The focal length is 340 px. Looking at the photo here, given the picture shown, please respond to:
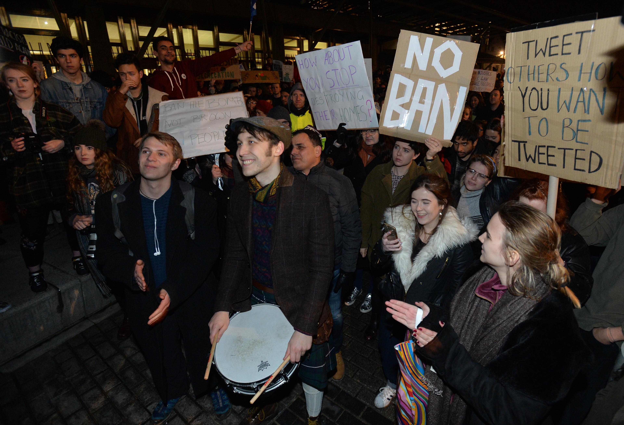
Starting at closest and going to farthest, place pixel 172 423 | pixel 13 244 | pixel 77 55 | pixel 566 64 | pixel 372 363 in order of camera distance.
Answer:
pixel 566 64, pixel 172 423, pixel 372 363, pixel 77 55, pixel 13 244

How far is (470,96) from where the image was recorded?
10.1m

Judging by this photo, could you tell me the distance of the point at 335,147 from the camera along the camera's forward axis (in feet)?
14.1

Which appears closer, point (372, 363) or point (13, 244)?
point (372, 363)

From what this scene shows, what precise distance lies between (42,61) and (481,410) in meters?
15.0

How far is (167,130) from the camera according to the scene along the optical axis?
378 centimetres

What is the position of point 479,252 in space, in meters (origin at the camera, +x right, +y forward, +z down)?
(1.70, 3.40, 0.41)

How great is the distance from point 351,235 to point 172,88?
3.58m

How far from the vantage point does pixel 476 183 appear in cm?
360

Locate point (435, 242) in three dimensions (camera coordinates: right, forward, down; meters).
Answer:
(0.93, 2.53, 0.23)

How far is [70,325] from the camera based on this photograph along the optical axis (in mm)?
4312

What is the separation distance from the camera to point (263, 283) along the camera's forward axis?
2.58 metres

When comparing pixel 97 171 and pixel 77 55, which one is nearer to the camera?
pixel 97 171

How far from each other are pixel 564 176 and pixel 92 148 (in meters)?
4.01

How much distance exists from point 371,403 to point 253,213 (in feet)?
6.98

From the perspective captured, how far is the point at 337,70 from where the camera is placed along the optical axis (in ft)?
12.7

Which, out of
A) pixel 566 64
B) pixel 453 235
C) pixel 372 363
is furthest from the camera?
pixel 372 363

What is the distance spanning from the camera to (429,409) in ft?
6.69

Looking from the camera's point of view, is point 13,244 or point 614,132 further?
point 13,244

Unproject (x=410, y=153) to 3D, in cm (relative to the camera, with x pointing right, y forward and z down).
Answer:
(107, 366, -65)

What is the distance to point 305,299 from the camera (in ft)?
7.68

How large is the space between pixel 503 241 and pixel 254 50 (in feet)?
66.8

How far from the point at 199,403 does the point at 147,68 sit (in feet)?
45.1
